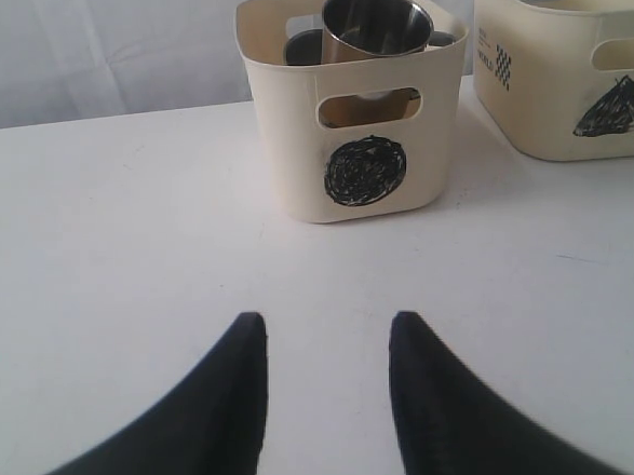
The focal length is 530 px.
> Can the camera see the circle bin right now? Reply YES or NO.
YES
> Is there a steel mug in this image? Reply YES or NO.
YES
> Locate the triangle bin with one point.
x=581, y=59
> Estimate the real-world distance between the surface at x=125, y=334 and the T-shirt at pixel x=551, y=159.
not in view
